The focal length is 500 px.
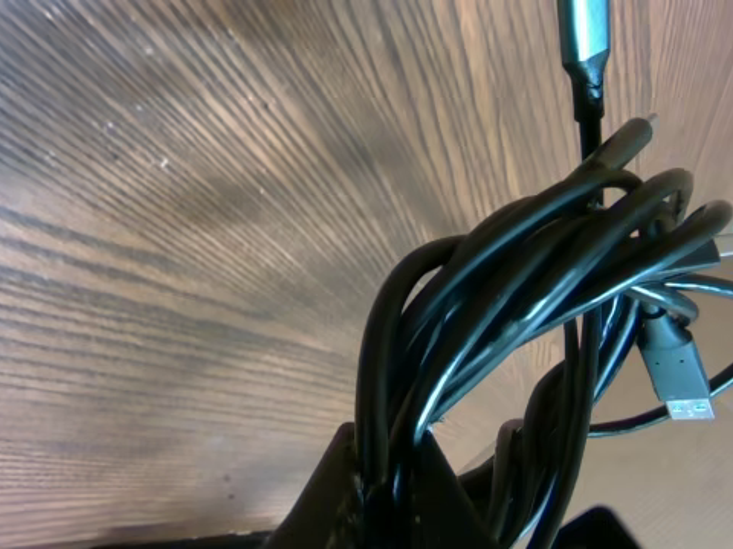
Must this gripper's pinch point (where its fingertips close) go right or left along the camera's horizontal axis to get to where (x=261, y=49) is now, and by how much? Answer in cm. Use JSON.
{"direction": "left", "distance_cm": 3.9}

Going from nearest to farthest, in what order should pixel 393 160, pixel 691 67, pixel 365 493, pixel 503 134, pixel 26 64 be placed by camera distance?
pixel 365 493 < pixel 26 64 < pixel 393 160 < pixel 503 134 < pixel 691 67

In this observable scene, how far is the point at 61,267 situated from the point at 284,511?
38.8 centimetres

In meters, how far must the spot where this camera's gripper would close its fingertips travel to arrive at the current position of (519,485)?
0.04

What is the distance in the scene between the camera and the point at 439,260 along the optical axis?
0.09 metres

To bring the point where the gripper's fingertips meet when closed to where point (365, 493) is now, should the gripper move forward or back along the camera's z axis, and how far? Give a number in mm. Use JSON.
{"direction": "back", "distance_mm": 19}

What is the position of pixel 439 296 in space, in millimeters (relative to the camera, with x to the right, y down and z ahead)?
(13, 4, 85)

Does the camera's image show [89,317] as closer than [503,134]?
Yes

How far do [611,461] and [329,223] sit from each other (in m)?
0.74

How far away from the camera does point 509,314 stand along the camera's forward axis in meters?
0.08

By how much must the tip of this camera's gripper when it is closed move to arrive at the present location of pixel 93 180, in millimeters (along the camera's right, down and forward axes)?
(-94, -65, 72)

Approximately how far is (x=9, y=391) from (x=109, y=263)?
0.237ft

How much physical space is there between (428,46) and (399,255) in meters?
0.12

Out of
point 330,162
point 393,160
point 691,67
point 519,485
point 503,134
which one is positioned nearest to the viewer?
point 519,485

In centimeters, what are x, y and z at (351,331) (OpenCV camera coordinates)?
(-0.9, 3.7, 32.5)

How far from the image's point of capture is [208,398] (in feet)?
0.94

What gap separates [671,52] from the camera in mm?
309

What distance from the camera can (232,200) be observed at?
0.20 metres

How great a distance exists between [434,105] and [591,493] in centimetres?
75.3

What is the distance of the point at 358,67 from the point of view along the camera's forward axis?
0.631ft

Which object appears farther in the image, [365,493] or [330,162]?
[330,162]

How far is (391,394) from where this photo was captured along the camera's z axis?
0.09m

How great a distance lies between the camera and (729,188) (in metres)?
0.61

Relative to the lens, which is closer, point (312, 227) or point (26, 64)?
point (26, 64)

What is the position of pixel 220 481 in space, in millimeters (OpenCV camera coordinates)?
(-106, 151, 366)

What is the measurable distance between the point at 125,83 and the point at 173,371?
150 mm

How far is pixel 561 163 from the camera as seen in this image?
12.95 inches
